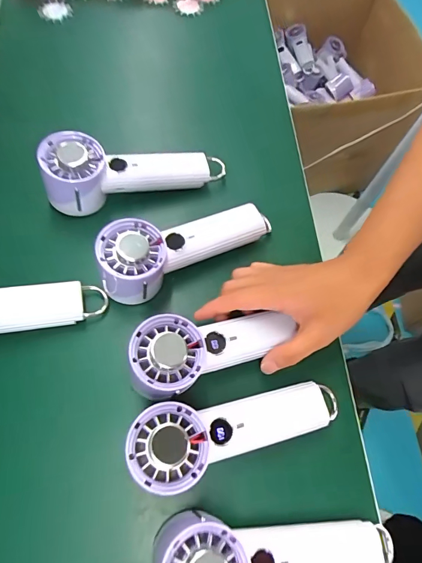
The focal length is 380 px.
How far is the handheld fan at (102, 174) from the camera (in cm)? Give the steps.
Edge pixels: (49, 203), (221, 160)
Real size ~ 20.1 cm
Size in the image = sqrt((221 - 49)**2 + (203 - 160)**2) = 177 px
Distance from the camera = focal length * real size / size in the image = 380 * 20.1 / 177 = 43.2 cm
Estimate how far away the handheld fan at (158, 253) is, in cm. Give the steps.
Edge pixels: (104, 289), (254, 204)
Real size ~ 17.3 cm
Size in the image = sqrt((254 - 104)**2 + (289 - 204)**2) = 172 px
Distance from the camera = focal length * real size / size in the image = 380 * 17.3 / 172 = 38.2 cm
